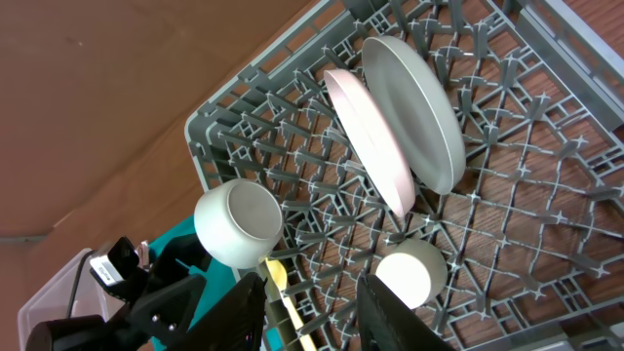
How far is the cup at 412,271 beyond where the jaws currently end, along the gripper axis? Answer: ~18.1 cm.
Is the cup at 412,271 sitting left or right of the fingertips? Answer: Right.
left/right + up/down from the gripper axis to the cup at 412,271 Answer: 10.5 cm right, 15.3 cm down.
